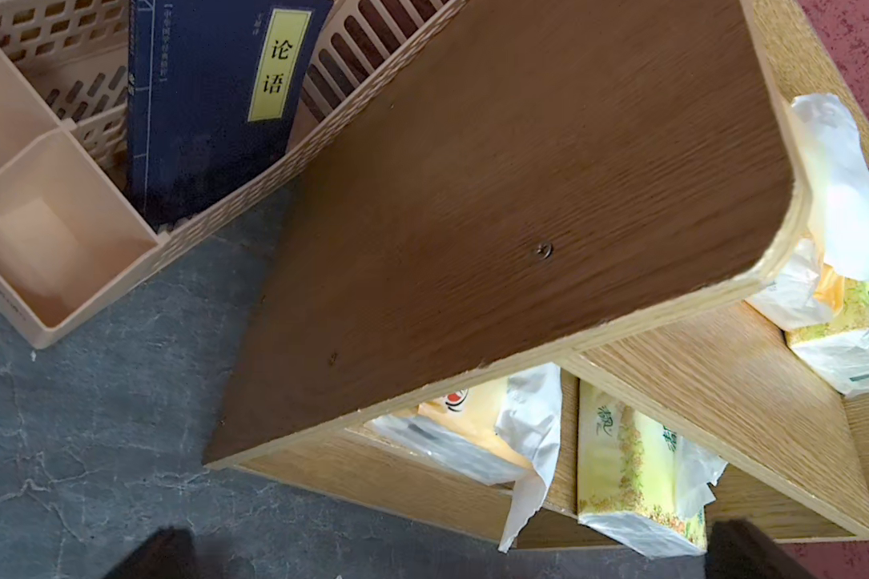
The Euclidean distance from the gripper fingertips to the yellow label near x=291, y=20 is 0.367 m.
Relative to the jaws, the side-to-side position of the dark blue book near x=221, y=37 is 0.153 m left.
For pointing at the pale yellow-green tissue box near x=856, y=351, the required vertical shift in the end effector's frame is down.
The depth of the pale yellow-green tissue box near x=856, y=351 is 0.323 m.
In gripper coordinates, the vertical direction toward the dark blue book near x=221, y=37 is up.
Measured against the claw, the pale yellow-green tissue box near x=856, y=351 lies right.
